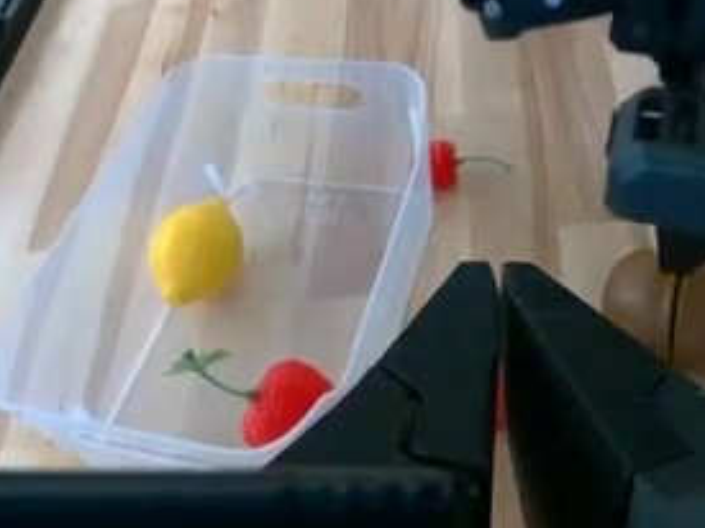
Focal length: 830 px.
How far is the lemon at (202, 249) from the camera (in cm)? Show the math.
Actual size ≈ 4.8 cm
Edges: (148, 263), (243, 240)
Size in the image = √((243 − 148)² + (263 − 240)²) = 98 px
Distance = focal length × actual size / size in the image = 830 × 4.8 / 98 = 40.7 cm
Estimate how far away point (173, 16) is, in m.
0.607
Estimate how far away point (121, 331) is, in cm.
41.8
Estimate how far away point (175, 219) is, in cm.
42.3
